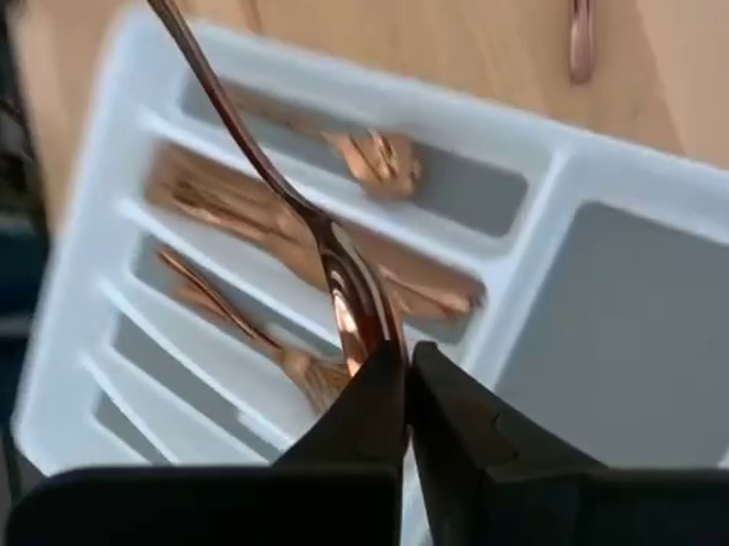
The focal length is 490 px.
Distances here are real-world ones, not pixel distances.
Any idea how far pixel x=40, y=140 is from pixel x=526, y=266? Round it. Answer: 0.39 metres
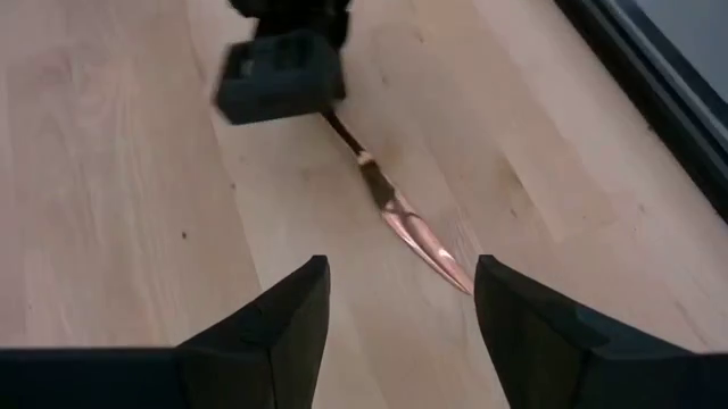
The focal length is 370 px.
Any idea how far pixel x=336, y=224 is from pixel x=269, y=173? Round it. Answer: 0.06 metres
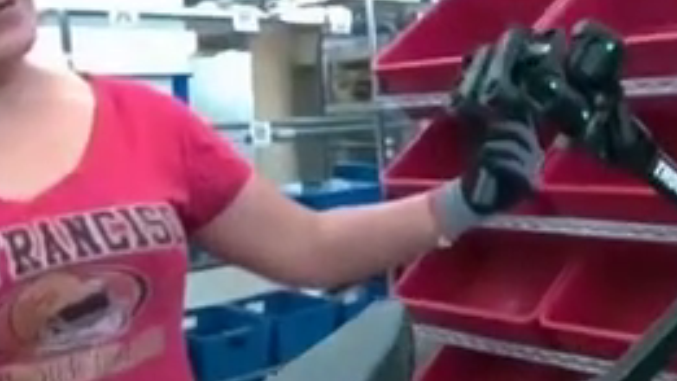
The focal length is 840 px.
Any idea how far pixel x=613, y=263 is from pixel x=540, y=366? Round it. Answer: 0.41 metres
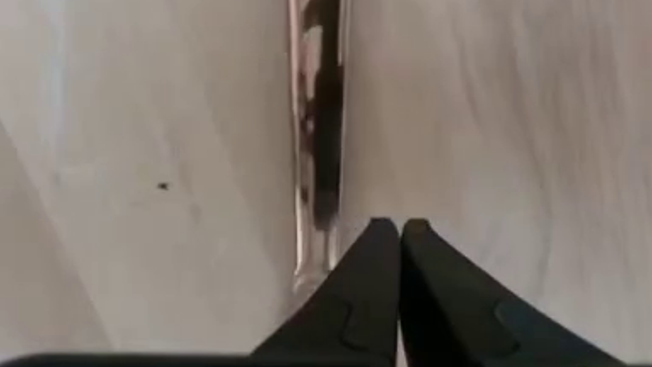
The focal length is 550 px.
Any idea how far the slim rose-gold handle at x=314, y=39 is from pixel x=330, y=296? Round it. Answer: 0.06 metres
